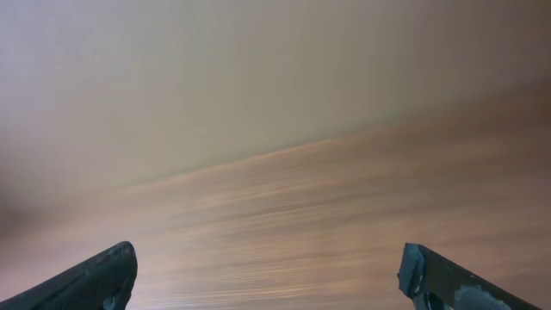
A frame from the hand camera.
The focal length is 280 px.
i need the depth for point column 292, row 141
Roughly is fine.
Its depth is about 25 in.

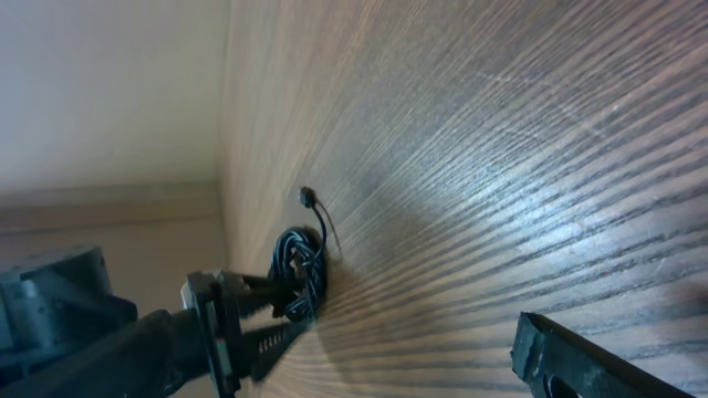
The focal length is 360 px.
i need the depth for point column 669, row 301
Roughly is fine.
Its depth is about 4 in.

